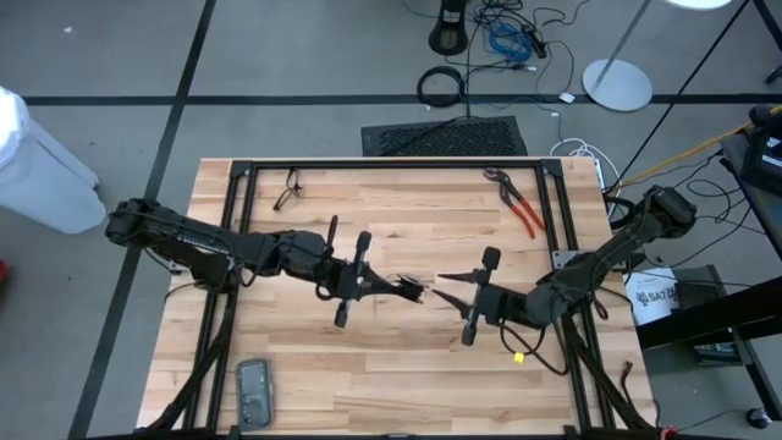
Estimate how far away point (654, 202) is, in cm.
70.6
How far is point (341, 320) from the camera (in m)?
0.72
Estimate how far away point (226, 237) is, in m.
0.69
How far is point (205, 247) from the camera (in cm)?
68.9
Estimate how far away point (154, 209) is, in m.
0.66
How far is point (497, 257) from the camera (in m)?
0.71
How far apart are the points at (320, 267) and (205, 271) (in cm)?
34.0
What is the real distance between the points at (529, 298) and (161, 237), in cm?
62.9
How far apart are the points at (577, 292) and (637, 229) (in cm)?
14.8
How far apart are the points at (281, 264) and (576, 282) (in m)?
0.52
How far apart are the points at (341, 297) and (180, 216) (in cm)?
31.2
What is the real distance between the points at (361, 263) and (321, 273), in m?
0.07
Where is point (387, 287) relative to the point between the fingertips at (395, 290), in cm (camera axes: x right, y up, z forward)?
-1.4, 0.6, -1.0
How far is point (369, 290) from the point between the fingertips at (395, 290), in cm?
5.1
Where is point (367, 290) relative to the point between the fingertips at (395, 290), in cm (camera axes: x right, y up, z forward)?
-5.3, 0.4, -2.0
